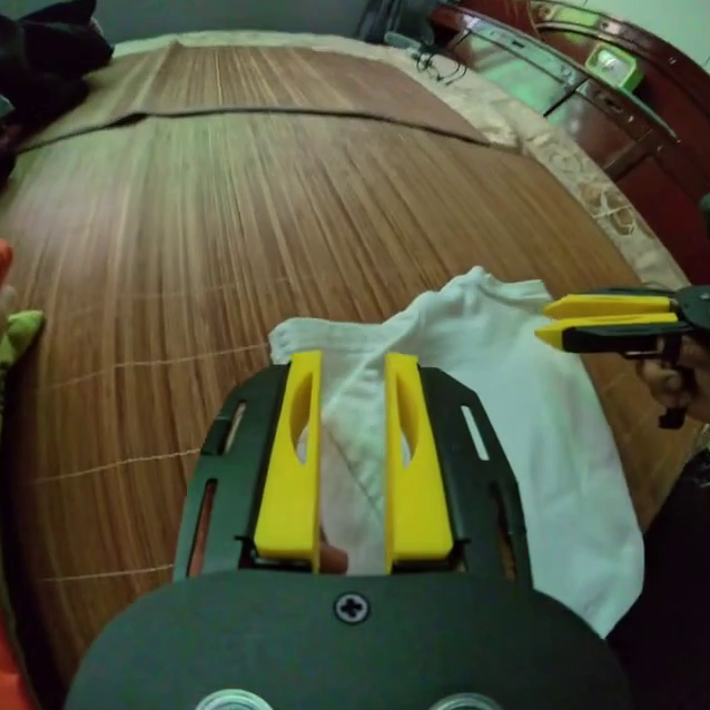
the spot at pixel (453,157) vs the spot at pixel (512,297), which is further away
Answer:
The spot at pixel (453,157)
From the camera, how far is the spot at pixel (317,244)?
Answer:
~33.8 centimetres
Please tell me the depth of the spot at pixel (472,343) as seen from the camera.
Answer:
~30.4 centimetres
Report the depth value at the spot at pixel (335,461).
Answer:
~21.5 centimetres
